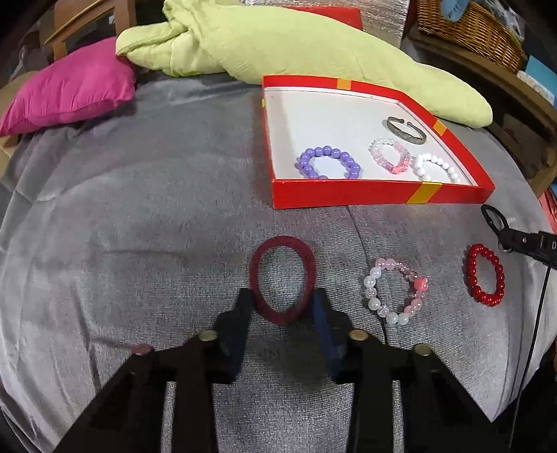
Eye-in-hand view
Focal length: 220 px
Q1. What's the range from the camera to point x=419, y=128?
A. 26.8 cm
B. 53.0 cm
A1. A

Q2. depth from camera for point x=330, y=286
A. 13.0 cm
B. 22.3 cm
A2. A

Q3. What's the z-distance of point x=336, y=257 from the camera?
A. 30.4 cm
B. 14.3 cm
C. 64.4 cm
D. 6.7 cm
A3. B

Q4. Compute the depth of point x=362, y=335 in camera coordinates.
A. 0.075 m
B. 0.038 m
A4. A

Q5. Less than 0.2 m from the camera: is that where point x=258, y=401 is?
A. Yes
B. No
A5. A

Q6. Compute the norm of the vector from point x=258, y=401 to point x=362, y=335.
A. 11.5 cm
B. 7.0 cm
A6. B

